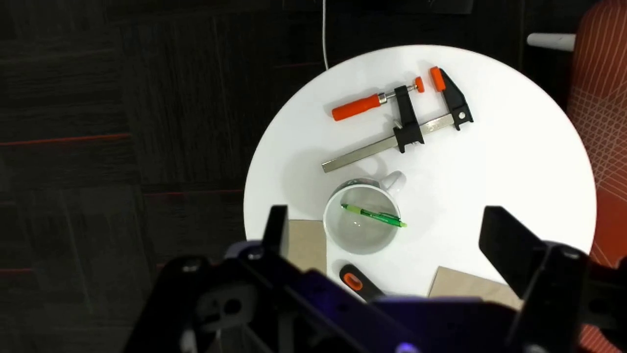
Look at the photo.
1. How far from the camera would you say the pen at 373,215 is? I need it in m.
0.585m
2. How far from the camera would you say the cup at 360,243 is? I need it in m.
0.602m
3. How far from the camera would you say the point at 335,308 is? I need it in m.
0.084m
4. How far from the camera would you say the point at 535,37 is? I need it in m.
1.174m
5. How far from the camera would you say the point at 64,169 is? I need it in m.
1.520m
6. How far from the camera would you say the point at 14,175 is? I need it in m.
1.561m
